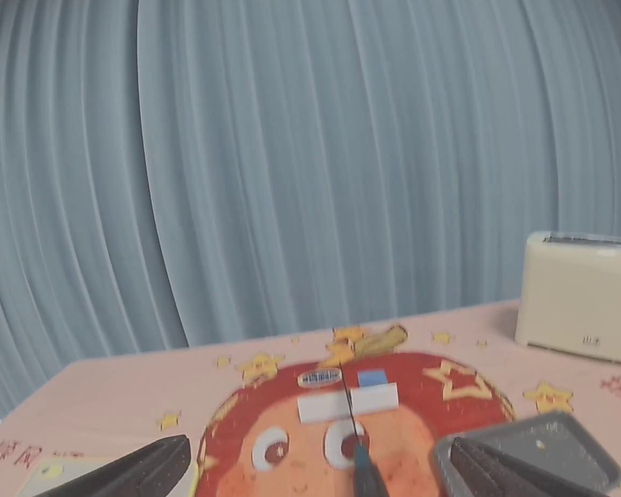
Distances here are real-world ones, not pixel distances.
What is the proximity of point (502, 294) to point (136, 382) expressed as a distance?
127.4 centimetres

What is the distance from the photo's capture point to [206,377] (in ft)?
1.329

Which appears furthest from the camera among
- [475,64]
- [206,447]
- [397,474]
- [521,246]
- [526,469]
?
[521,246]

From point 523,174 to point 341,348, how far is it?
3.425 feet

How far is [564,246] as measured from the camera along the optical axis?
290 mm

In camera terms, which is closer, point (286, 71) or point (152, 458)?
point (152, 458)

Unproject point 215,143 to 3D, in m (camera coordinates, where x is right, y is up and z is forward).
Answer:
(-0.329, 0.375, 0.955)

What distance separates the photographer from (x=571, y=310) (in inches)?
10.88

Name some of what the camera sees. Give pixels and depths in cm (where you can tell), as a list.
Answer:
- grey plate (539, 452): 15.8 cm
- toaster (597, 299)

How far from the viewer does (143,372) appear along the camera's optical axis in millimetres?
444

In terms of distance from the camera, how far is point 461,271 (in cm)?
102.1

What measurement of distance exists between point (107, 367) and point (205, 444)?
394 millimetres

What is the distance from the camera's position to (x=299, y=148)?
95.2 cm

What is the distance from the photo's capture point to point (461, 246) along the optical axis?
1.010m

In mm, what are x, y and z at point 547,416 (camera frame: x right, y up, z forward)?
(238, -156, 189)

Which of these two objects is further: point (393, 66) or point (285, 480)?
point (393, 66)

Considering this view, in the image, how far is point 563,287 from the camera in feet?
0.931

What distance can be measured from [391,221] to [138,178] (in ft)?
3.037
